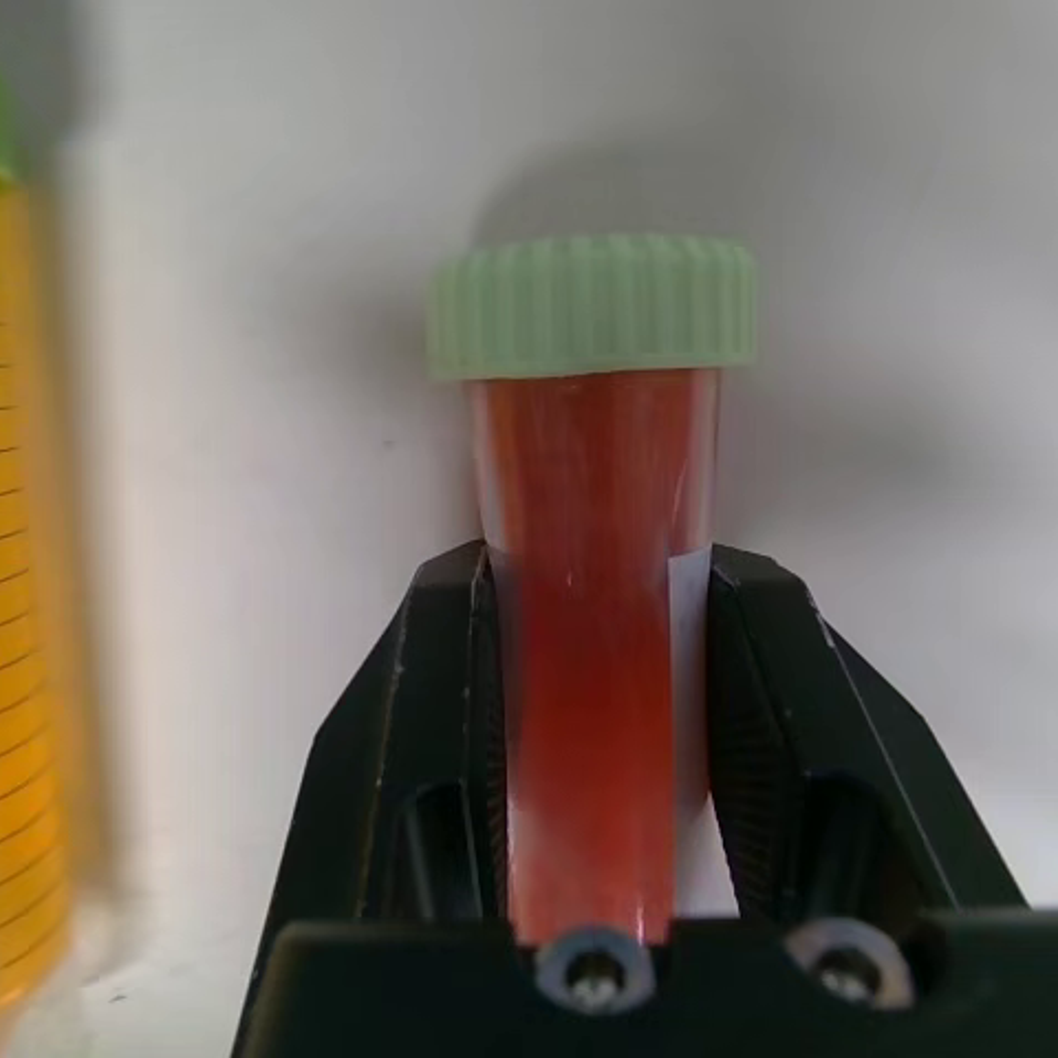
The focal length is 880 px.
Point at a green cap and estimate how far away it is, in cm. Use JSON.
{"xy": [607, 303], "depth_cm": 7.5}
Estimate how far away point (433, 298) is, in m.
0.08
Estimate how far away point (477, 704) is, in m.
0.07
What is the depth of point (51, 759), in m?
0.11
